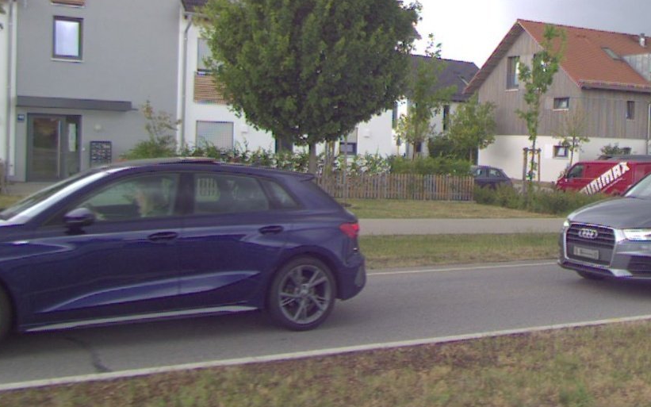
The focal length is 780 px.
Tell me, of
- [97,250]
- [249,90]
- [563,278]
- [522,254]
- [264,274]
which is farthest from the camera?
[249,90]

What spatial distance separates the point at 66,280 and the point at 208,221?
1.15 meters

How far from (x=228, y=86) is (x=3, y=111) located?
552 inches

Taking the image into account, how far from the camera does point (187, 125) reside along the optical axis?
28.7 metres

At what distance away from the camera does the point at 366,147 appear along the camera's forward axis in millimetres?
31732

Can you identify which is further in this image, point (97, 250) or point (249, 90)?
point (249, 90)

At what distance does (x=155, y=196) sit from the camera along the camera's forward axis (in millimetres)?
6830

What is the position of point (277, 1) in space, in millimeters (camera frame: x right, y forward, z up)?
(-832, 13821, 3443)

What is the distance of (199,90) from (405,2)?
14.5m

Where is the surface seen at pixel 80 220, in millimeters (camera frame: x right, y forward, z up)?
(-1817, 6085, -110)

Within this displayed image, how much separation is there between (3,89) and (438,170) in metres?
14.9

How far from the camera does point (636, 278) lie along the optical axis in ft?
31.4

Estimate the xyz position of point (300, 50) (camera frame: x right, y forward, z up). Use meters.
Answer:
(-0.41, 13.62, 2.56)

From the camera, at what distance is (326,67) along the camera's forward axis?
13.5 m

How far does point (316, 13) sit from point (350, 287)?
7552 mm

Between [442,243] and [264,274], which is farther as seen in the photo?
[442,243]

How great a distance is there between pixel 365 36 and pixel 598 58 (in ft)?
125

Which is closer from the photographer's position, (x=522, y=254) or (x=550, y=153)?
(x=522, y=254)

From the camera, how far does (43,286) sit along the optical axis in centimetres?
603

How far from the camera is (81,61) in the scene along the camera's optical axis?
27.1 metres

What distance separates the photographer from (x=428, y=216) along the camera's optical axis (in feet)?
68.2

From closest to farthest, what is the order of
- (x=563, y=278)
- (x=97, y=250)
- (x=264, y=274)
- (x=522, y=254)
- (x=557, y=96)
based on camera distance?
(x=97, y=250), (x=264, y=274), (x=563, y=278), (x=522, y=254), (x=557, y=96)

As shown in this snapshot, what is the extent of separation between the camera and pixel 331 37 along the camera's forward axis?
13.9 m
